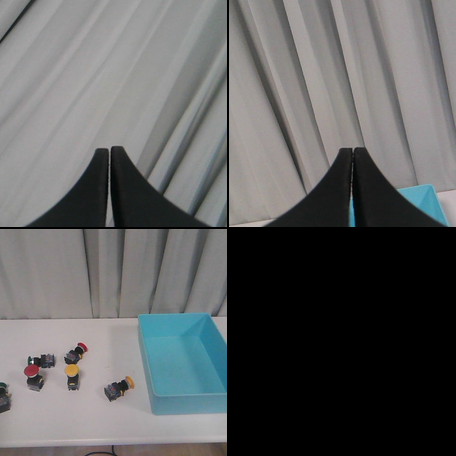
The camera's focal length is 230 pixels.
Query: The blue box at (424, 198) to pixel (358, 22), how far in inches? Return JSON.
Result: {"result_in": 19.2}
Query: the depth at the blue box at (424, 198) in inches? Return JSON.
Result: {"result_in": 23.9}
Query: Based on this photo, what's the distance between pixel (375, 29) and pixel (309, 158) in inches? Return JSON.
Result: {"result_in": 17.1}
